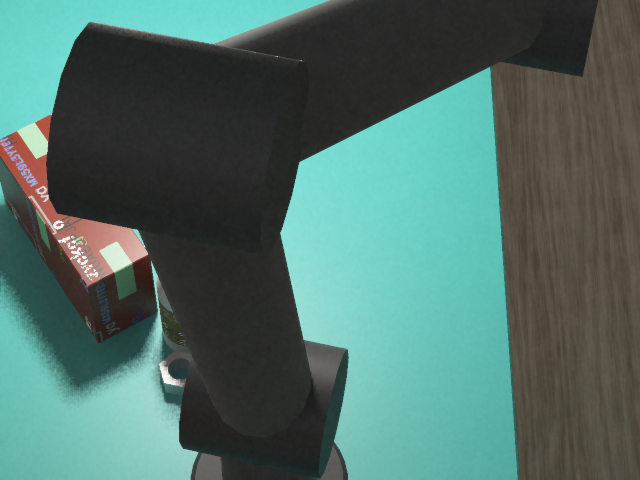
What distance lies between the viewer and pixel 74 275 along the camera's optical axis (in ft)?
5.049

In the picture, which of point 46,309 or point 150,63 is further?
point 46,309

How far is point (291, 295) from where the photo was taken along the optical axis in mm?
1135

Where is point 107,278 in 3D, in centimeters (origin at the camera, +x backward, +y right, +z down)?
(-152.1, -17.5, 3.2)

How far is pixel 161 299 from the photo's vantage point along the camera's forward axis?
60.16 inches

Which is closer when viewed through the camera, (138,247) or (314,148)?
(314,148)

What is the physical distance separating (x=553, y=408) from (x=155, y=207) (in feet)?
5.926

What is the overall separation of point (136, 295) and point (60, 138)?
710mm

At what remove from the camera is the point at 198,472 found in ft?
4.875

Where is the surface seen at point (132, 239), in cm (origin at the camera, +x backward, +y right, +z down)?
(-153.8, -15.6, 0.0)

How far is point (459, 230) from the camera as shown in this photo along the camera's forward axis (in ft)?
5.432

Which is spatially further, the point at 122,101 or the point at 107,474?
the point at 107,474

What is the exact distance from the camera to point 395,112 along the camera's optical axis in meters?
1.033

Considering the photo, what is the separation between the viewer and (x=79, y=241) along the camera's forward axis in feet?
5.043

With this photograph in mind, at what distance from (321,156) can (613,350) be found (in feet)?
3.541

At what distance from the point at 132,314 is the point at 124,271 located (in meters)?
0.070

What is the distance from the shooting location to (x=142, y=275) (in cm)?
154.8
